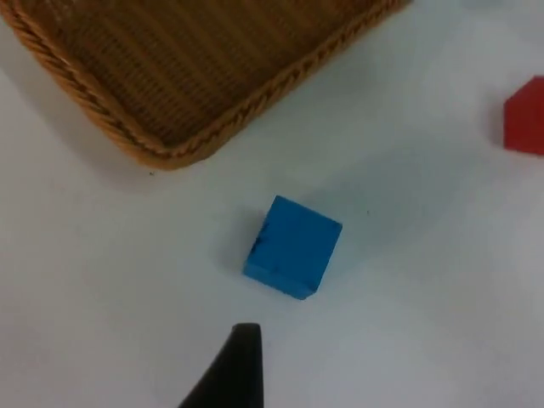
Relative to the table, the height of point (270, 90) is 65 mm.
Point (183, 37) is 15 mm above the table.
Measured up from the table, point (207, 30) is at 16 mm.
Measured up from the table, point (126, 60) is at 15 mm.
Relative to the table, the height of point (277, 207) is 49 mm.
